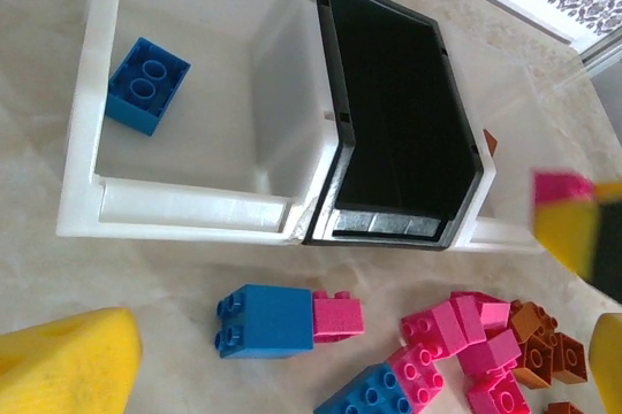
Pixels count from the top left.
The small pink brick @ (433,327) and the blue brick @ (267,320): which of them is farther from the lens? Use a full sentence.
Of the small pink brick @ (433,327) and the blue brick @ (267,320), the camera is farther from the small pink brick.
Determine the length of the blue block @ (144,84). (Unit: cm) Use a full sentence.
The estimated length of the blue block @ (144,84) is 5.0 cm.
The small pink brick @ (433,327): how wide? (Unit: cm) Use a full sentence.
The small pink brick @ (433,327) is roughly 3.6 cm across.
